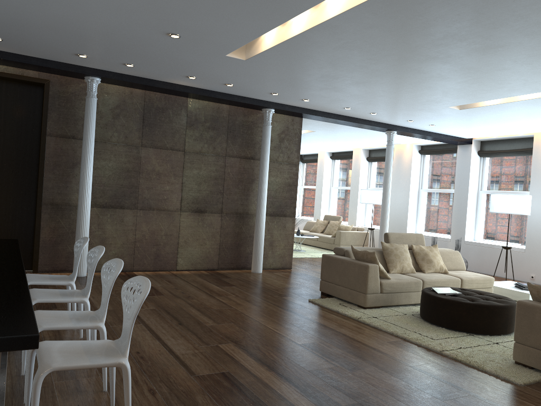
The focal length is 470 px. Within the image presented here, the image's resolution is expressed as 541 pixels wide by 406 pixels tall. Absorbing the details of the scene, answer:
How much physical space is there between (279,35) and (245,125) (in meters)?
3.39

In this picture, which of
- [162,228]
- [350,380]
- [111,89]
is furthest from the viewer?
[162,228]

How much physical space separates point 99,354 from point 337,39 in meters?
3.71

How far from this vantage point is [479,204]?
1087 cm

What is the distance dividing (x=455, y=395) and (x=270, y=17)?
3.50 m

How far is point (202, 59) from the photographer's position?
5.83 meters

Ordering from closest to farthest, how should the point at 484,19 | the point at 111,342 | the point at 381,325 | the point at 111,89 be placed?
1. the point at 111,342
2. the point at 484,19
3. the point at 381,325
4. the point at 111,89

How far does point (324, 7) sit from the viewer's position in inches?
171

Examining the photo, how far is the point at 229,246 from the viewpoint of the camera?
8308 mm

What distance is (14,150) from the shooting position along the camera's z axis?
680 cm

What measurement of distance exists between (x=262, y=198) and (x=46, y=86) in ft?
12.4

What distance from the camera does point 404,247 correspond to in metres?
6.95

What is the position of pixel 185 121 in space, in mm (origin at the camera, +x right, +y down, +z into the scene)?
(-1421, -1359, 7803)

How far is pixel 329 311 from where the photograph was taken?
19.0 ft

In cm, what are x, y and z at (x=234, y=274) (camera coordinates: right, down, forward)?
(-62, 121, 798)

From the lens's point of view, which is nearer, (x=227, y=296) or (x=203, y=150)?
(x=227, y=296)

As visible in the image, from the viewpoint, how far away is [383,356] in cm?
420

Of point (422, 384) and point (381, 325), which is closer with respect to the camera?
point (422, 384)

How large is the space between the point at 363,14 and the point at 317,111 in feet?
14.8

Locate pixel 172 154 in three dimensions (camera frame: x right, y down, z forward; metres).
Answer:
(-1.62, -0.81, 7.72)

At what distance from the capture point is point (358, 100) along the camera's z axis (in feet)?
24.7

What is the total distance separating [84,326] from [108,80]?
484cm

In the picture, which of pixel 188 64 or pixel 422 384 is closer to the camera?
pixel 422 384
